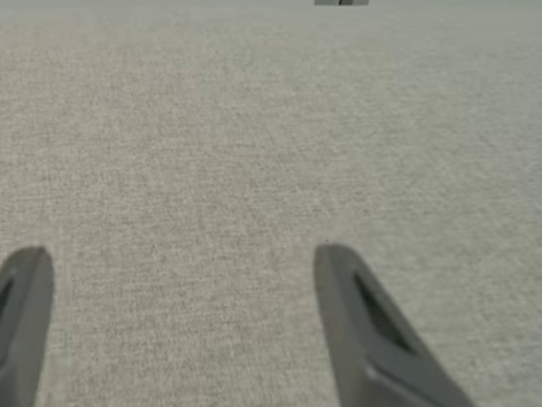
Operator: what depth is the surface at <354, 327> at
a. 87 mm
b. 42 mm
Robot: a
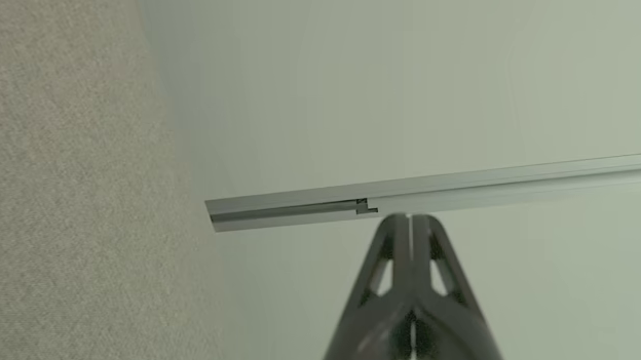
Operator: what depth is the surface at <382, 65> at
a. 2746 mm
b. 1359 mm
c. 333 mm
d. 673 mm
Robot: d
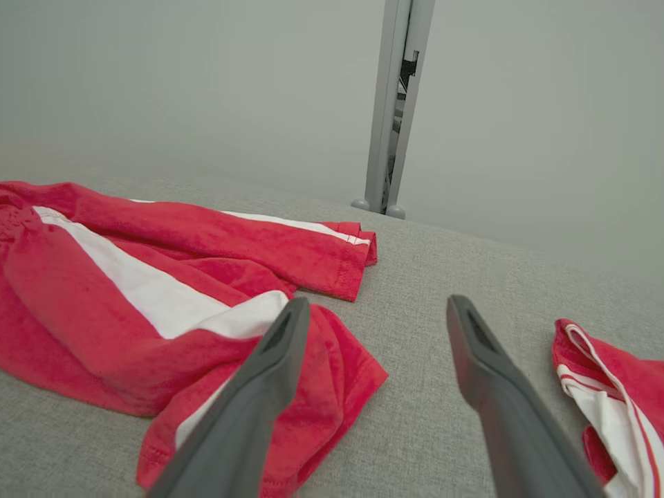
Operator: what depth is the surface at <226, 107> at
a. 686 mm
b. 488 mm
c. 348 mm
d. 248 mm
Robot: a
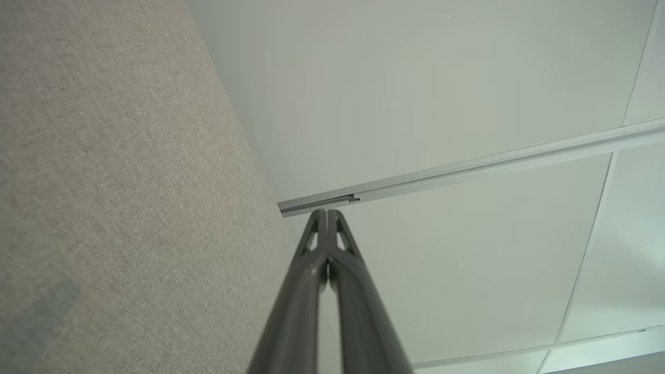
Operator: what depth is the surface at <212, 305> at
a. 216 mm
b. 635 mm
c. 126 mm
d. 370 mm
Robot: a
